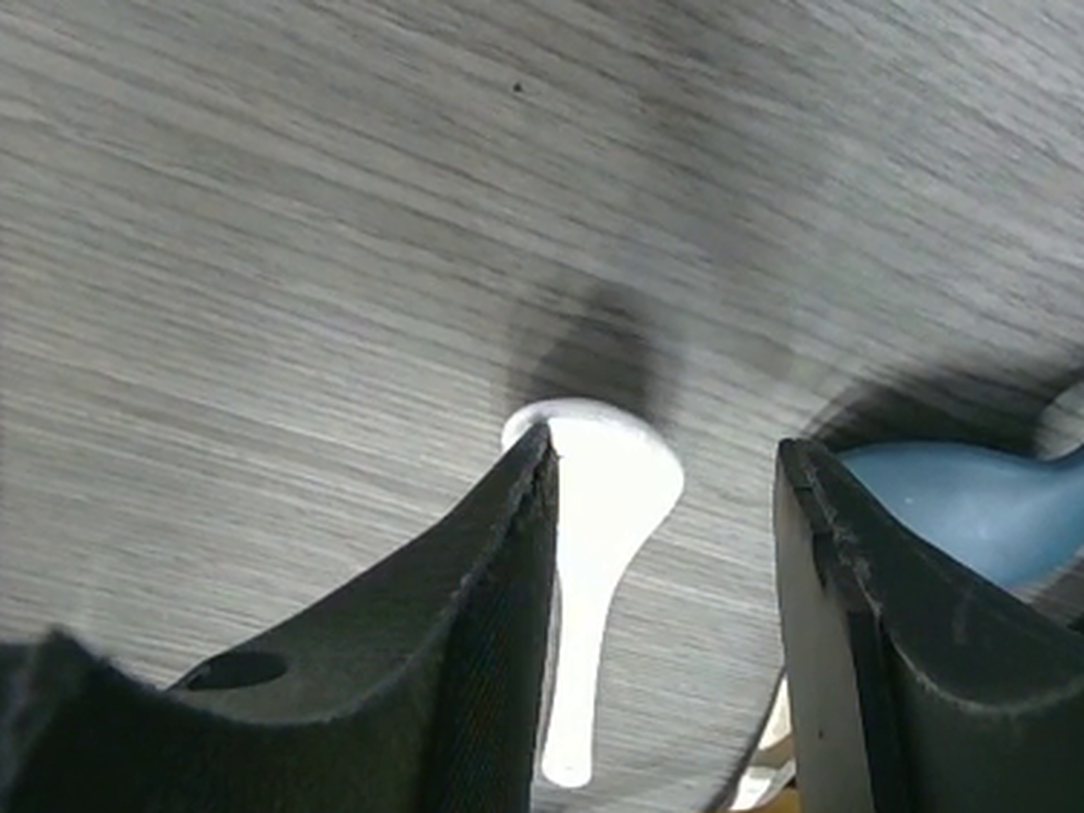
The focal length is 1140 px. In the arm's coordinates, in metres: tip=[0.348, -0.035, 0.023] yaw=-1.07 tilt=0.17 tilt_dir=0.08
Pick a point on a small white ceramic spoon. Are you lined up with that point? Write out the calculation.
Small white ceramic spoon: at (618, 468)
Where the gripper would land: (669, 392)
Gap right in the image ≈ -0.008 m
Gap up in the image ≈ -0.008 m
Image right, in the arm's axes = (cos(yaw), sin(yaw)) = (cos(-1.07), sin(-1.07)) = (0.480, -0.877)
Image up, in the arm's axes = (-sin(yaw), cos(yaw)) = (0.877, 0.480)
Move = gap right * image right + gap up * image up = -0.008 * (0.480, -0.877) + (-0.008) * (0.877, 0.480) = (-0.011, 0.003) m
Goal = tip + move = (0.348, -0.035) + (-0.011, 0.003) = (0.337, -0.032) m
Length of the move = sqrt((-0.011)^2 + 0.003^2) = 0.011 m
Lined up (within 0.02 m)? 0.011 < 0.02, so yes
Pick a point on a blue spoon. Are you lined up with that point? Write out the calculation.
Blue spoon: at (1001, 511)
Where the gripper would land: (669, 392)
Gap right in the image ≈ 0.044 m
Gap up in the image ≈ -0.008 m
Image right, in the arm's axes = (cos(yaw), sin(yaw)) = (cos(-1.07), sin(-1.07)) = (0.480, -0.877)
Image up, in the arm's axes = (-sin(yaw), cos(yaw)) = (0.877, 0.480)
Move = gap right * image right + gap up * image up = 0.044 * (0.480, -0.877) + (-0.008) * (0.877, 0.480) = (0.014, -0.042) m
Goal = tip + move = (0.348, -0.035) + (0.014, -0.042) = (0.362, -0.077) m
Length of the move = sqrt(0.014^2 + (-0.042)^2) = 0.044 m
Lined up (within 0.02 m)? 0.044 >= 0.02, so no
